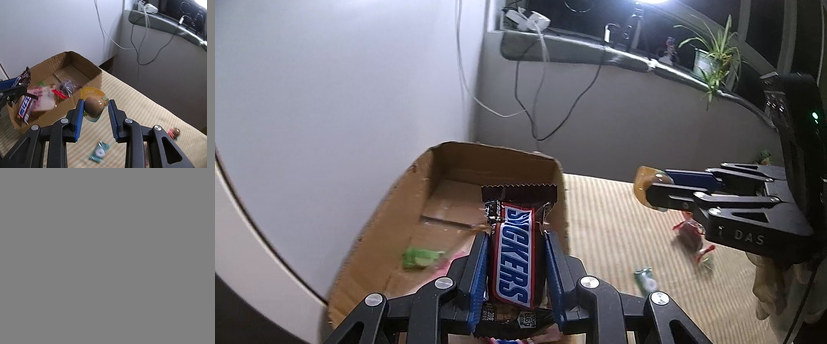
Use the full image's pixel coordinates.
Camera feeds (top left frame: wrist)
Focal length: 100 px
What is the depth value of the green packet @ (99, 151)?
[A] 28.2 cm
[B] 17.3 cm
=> B
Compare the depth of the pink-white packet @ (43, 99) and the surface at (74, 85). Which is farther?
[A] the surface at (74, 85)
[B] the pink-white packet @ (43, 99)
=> A
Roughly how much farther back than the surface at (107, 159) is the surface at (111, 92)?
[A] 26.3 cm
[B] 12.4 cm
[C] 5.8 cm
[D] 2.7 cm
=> B
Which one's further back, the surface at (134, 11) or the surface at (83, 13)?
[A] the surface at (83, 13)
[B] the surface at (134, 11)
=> B
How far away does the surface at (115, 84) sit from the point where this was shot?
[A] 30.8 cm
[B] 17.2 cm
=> A
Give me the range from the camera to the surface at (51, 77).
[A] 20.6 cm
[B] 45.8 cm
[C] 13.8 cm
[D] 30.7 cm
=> D
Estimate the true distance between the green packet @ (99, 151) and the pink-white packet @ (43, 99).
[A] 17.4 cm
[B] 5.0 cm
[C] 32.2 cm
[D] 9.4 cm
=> A
